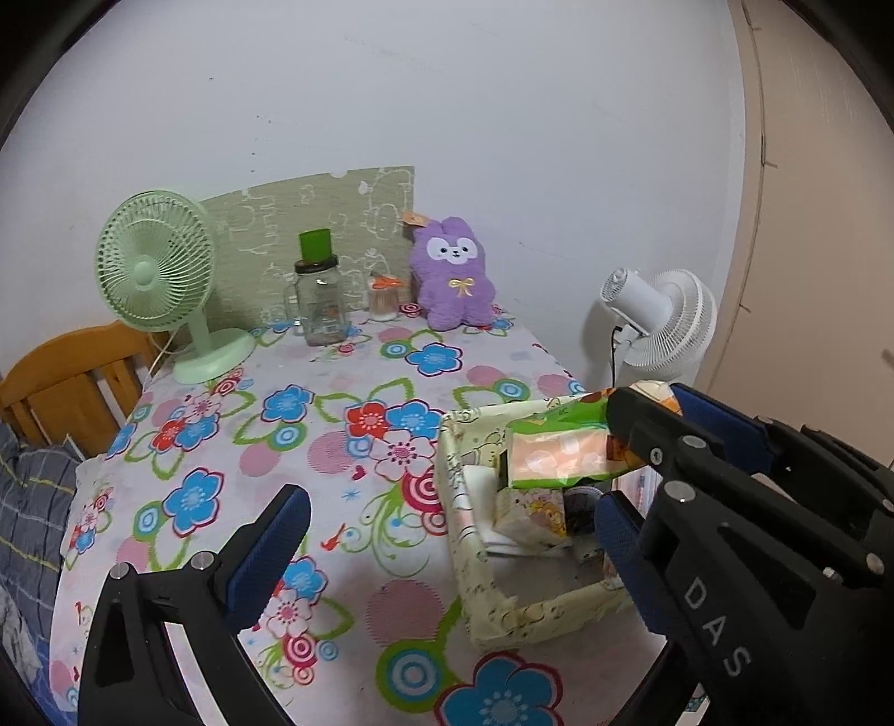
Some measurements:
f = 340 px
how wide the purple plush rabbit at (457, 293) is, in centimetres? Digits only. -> 12.0
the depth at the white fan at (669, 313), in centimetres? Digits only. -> 65.2
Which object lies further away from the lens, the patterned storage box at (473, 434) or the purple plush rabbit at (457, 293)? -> purple plush rabbit
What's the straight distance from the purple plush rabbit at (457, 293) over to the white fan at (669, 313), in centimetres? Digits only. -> 49.0
